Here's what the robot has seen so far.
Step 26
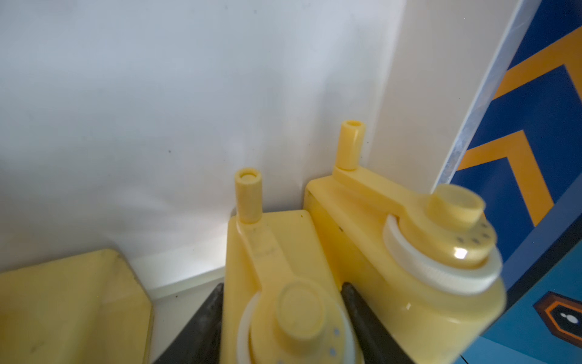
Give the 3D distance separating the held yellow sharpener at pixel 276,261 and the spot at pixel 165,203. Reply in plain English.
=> Straight-line distance, the held yellow sharpener at pixel 276,261 to the spot at pixel 165,203: 5.9 centimetres.
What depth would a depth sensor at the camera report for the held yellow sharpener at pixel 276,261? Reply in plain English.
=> The held yellow sharpener at pixel 276,261 appears at a camera distance of 7.6 centimetres.
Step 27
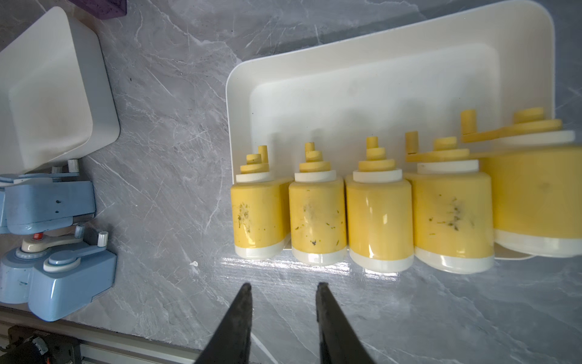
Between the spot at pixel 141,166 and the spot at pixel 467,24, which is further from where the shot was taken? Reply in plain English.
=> Between the spot at pixel 467,24 and the spot at pixel 141,166, the more distant from the lens is the spot at pixel 141,166.
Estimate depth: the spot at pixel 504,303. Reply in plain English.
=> The depth of the spot at pixel 504,303 is 19.8 centimetres.
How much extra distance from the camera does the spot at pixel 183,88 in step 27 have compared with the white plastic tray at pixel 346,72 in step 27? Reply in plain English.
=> Behind the white plastic tray at pixel 346,72 in step 27, at a greater camera distance, sits the spot at pixel 183,88 in step 27, by 6.3 centimetres.
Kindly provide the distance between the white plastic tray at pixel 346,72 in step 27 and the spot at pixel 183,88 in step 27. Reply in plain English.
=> A straight line from the white plastic tray at pixel 346,72 in step 27 to the spot at pixel 183,88 in step 27 would be 21.9 centimetres long.
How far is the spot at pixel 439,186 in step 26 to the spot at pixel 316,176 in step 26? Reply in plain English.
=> The spot at pixel 439,186 in step 26 and the spot at pixel 316,176 in step 26 are 6.3 centimetres apart.
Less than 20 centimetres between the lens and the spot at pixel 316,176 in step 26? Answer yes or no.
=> Yes.
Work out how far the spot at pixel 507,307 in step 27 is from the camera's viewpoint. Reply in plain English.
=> The z-distance from the camera to the spot at pixel 507,307 in step 27 is 19.8 centimetres.
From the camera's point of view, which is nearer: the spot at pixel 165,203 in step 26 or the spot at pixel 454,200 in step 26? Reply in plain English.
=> Between the spot at pixel 165,203 in step 26 and the spot at pixel 454,200 in step 26, the one that comes first in depth is the spot at pixel 454,200 in step 26.
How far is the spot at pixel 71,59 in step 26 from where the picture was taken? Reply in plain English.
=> Along the camera's viewing axis, the spot at pixel 71,59 in step 26 is 6.3 centimetres out.
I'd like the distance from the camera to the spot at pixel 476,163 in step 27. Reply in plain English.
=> The camera depth at the spot at pixel 476,163 in step 27 is 13.5 centimetres.
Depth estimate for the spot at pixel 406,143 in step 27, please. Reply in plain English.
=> The spot at pixel 406,143 in step 27 sits 19.4 centimetres from the camera.
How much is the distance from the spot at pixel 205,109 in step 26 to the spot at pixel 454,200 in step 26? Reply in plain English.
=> The distance of the spot at pixel 205,109 in step 26 from the spot at pixel 454,200 in step 26 is about 9.5 centimetres.
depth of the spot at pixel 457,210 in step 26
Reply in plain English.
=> The distance from the camera to the spot at pixel 457,210 in step 26 is 6.5 centimetres.
